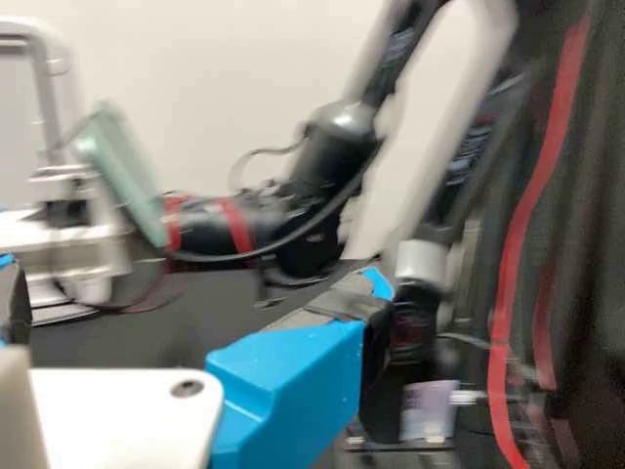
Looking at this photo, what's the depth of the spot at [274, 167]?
74.5 cm.
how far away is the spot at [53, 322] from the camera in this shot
60.6 cm.
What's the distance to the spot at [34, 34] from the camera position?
45.5 cm.
